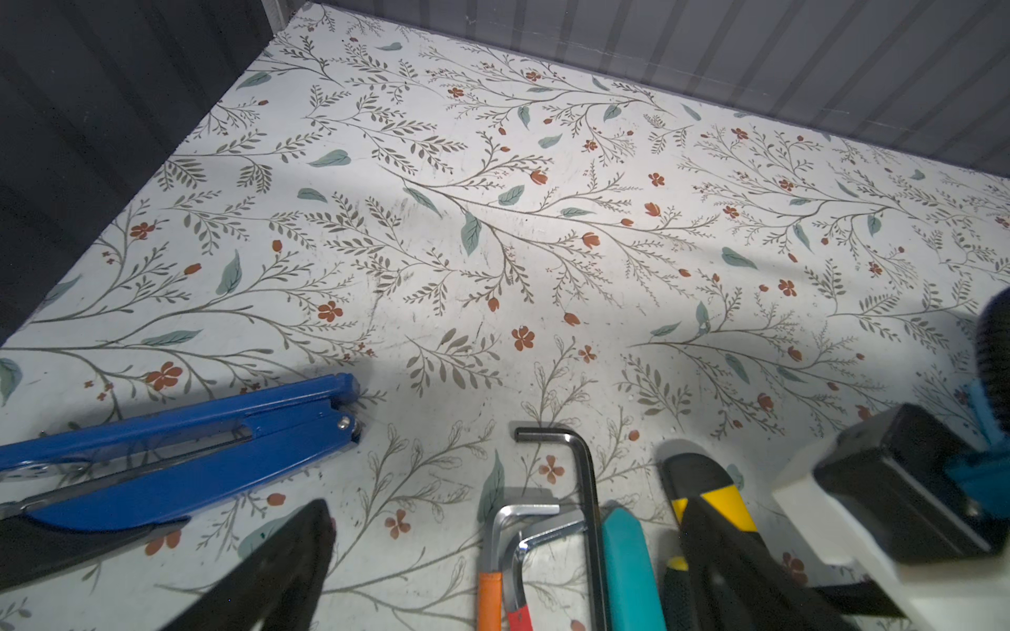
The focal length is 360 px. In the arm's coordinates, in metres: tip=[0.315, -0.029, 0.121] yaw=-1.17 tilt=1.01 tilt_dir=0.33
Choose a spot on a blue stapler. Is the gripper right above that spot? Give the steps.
Blue stapler: at (282, 426)
Spot straight below the gripper: (476, 532)
Gap right in the picture ~ -0.099 m
Gap up in the picture ~ 0.041 m
Picture right, in the arm's axes = (cos(yaw), sin(yaw)) = (cos(-1.17), sin(-1.17)) = (0.390, -0.921)
Picture up, in the arm's axes = (-sin(yaw), cos(yaw)) = (0.921, 0.390)
Move = gap right * picture right + gap up * picture up = -0.099 * (0.390, -0.921) + 0.041 * (0.921, 0.390) = (-0.001, 0.107) m
New position = tip + move = (0.315, -0.029) + (-0.001, 0.107) = (0.314, 0.078) m
Distance to move = sqrt((-0.001)**2 + 0.107**2) = 0.107 m
Lined up (within 0.02 m)? 0.107 >= 0.02, so no
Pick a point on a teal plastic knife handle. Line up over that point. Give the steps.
Teal plastic knife handle: at (636, 612)
Spot straight below the gripper: (476, 532)
Gap right in the picture ~ 0.079 m
Gap up in the picture ~ -0.032 m
Picture right, in the arm's axes = (cos(yaw), sin(yaw)) = (cos(-1.17), sin(-1.17)) = (0.390, -0.921)
Picture up, in the arm's axes = (-sin(yaw), cos(yaw)) = (0.921, 0.390)
Move = gap right * picture right + gap up * picture up = 0.079 * (0.390, -0.921) + (-0.032) * (0.921, 0.390) = (0.001, -0.085) m
New position = tip + move = (0.315, -0.029) + (0.001, -0.085) = (0.316, -0.114) m
Distance to move = sqrt(0.001**2 + (-0.085)**2) = 0.085 m
Lined up already (within 0.02 m)? 0.085 >= 0.02, so no
